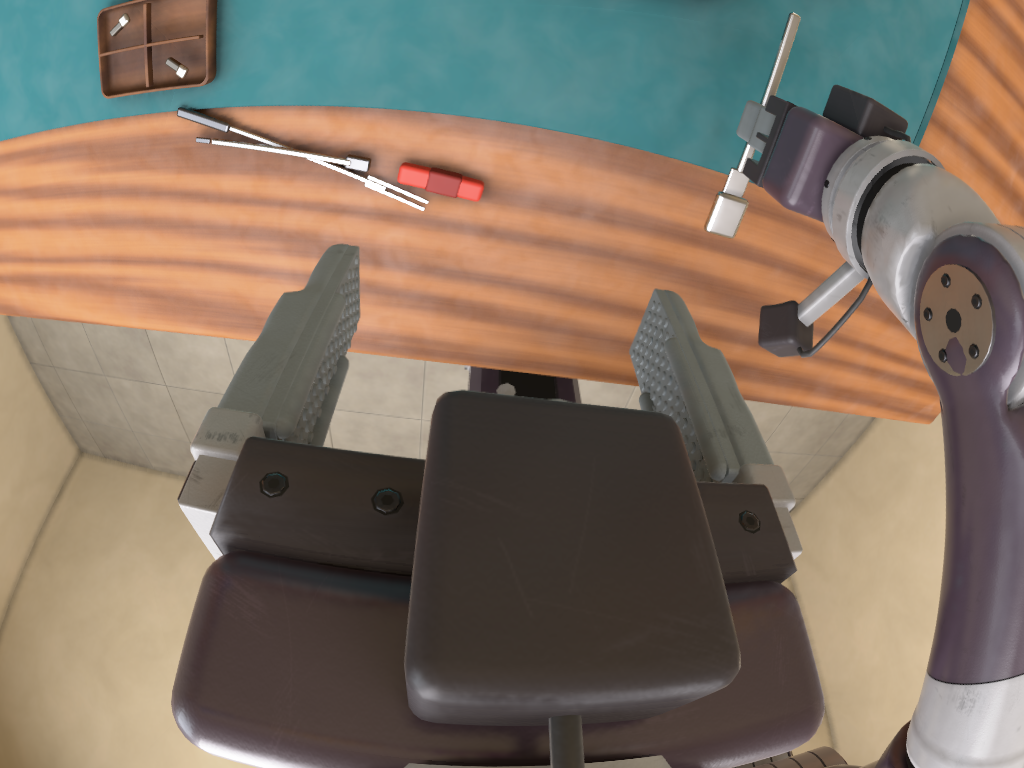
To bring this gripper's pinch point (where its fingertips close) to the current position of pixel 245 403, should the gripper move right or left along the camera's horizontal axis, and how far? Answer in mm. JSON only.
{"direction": "left", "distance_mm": 51}

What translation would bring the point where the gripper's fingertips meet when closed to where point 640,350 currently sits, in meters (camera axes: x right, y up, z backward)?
(0.046, -0.016, -0.002)

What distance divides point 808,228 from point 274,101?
52.3 centimetres

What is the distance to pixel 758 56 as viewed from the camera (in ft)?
0.993

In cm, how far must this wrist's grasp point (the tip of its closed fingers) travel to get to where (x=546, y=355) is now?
38.2

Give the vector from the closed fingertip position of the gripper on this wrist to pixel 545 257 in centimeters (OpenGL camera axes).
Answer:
(3.5, 9.4, -29.6)

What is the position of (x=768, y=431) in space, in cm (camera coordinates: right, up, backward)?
(105.1, -19.5, -178.4)

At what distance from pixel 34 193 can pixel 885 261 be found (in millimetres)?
760

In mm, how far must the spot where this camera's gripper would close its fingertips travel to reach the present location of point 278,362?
80

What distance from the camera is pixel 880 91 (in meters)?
0.303

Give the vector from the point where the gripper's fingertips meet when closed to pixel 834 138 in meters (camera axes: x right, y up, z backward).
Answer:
(0.147, 0.083, -0.007)

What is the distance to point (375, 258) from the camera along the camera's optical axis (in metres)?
0.447

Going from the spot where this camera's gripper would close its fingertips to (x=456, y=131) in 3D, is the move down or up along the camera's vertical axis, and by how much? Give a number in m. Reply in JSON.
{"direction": "up", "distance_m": 0.184}

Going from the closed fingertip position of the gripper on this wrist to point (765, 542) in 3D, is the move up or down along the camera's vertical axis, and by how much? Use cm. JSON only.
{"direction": "down", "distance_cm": 5.5}

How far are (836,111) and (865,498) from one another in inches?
87.66

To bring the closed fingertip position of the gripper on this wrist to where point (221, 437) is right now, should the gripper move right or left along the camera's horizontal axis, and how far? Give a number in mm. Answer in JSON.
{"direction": "left", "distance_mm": 52}

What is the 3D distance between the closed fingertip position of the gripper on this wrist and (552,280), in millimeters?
325

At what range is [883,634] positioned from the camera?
4.699ft

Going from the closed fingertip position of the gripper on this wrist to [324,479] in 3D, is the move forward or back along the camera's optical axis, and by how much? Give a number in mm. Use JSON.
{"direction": "back", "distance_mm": 88}

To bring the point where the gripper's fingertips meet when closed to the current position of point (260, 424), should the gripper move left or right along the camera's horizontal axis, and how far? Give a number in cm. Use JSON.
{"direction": "left", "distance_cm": 4.6}
